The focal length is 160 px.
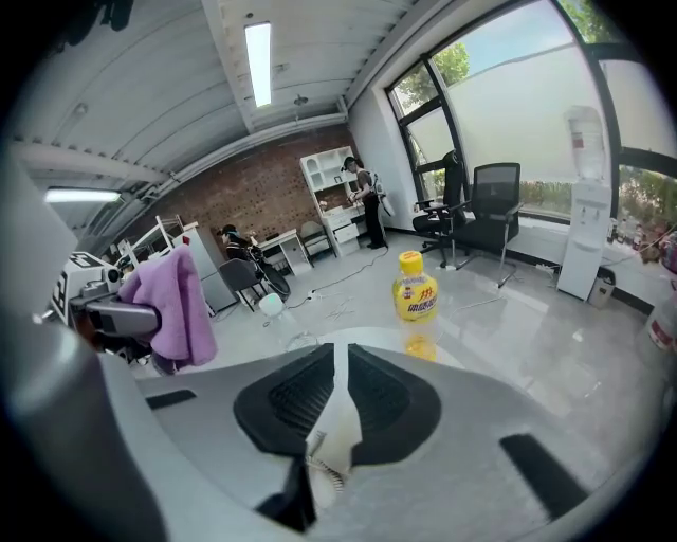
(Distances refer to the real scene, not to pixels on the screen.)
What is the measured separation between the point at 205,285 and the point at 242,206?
1613 millimetres

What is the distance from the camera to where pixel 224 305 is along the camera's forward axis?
252.7 cm

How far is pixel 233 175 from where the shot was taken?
2.465 meters

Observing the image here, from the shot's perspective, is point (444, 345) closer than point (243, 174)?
Yes

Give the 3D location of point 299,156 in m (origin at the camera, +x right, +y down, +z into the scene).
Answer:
(-0.795, -2.185, 2.735)

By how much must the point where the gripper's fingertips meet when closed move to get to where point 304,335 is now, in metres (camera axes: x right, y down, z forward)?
(-0.054, 0.063, 0.149)

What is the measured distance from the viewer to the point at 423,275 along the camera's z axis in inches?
7.67

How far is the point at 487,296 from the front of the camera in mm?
1016

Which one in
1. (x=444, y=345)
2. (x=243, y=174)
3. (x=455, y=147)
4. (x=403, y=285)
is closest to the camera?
(x=403, y=285)

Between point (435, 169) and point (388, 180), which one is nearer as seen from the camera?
point (435, 169)

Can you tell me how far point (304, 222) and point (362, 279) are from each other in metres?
1.908

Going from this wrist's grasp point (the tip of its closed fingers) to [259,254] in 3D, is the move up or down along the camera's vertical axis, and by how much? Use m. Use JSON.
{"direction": "up", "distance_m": 0.220}

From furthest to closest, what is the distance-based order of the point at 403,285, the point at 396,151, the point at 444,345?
the point at 396,151 > the point at 444,345 > the point at 403,285

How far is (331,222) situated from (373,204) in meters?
0.768

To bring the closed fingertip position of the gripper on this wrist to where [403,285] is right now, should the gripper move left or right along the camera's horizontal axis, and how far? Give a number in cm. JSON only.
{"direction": "right", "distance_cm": 9.1}

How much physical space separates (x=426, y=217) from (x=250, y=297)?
2777 millimetres

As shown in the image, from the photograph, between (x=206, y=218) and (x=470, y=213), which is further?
(x=206, y=218)

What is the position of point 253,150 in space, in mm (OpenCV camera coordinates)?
(-1662, -2220, 2436)

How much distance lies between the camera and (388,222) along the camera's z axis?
323.7 cm

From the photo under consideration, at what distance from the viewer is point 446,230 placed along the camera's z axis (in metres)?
1.448

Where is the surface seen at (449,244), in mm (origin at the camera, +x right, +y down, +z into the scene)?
(1341, -279, 1734)

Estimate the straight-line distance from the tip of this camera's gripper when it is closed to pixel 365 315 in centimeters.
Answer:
137.4

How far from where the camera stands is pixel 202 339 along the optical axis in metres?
0.136

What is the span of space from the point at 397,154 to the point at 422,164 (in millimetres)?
464

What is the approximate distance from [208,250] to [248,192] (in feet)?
4.287

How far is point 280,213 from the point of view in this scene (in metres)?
2.976

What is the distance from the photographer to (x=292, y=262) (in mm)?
3000
